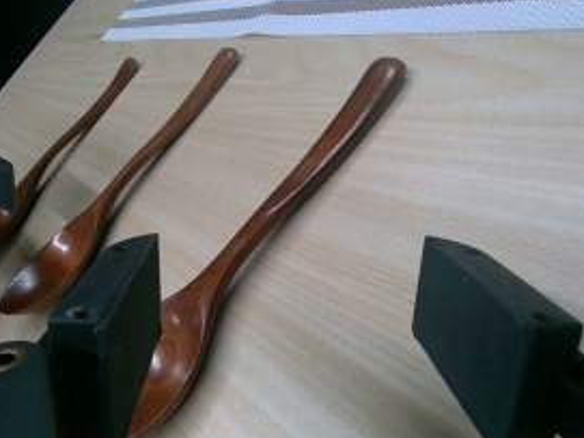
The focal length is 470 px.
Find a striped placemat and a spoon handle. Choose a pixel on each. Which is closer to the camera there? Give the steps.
Striped placemat: at (190, 5), depth ≈ 34.6 cm
Spoon handle: at (376, 91), depth ≈ 17.4 cm
Depths: 17.4 < 34.6
Closer to the camera: spoon handle
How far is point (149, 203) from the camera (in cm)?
23.8
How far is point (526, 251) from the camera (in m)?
0.120
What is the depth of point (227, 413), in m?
0.148
